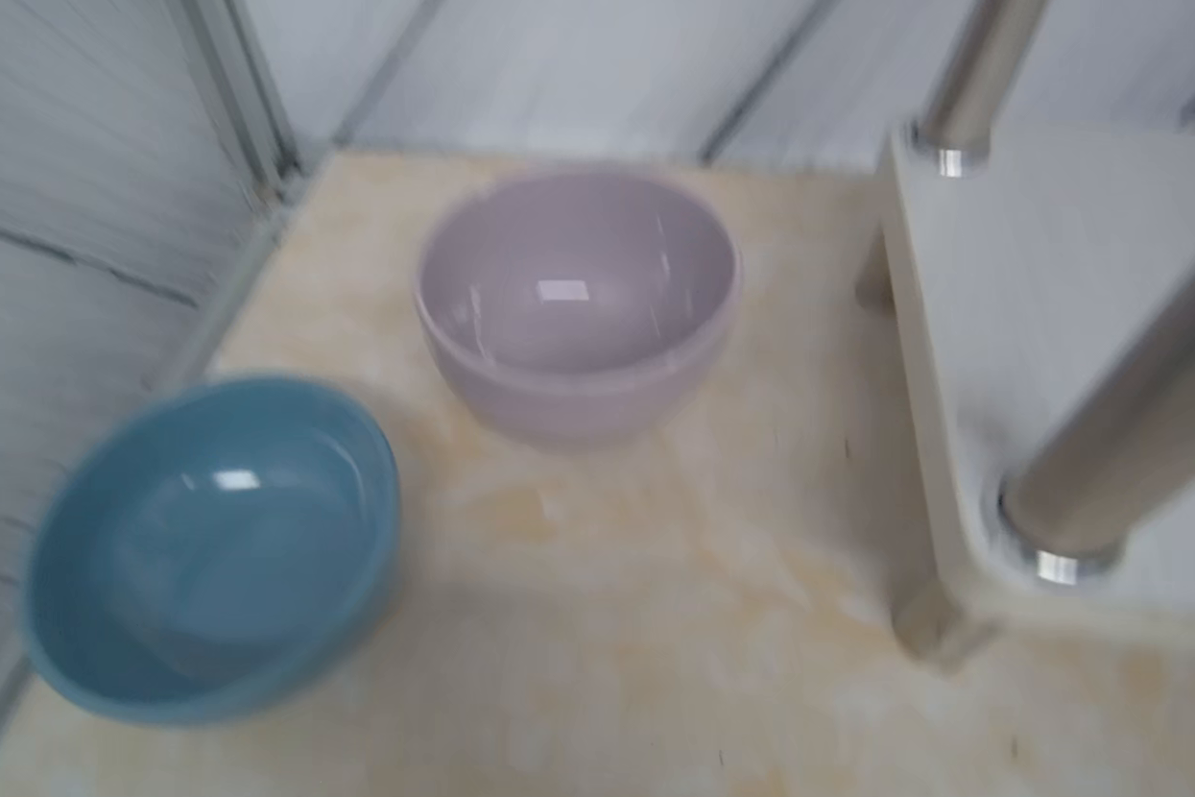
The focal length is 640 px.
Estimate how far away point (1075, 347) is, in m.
0.182
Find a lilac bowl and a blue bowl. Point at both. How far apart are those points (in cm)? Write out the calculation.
Lilac bowl: pixel (577, 301), depth ≈ 26.5 cm
Blue bowl: pixel (212, 553), depth ≈ 23.0 cm
Gap in the image plane ≈ 16.3 cm
Depth gap = 26.5 − 23.0 = 3.5 cm
Straight-line distance = √(gap in the image plane² + depth gap²) = √(16.3² + 3.5²) = 16.7 cm
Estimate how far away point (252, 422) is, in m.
0.238
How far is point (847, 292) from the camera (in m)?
0.287
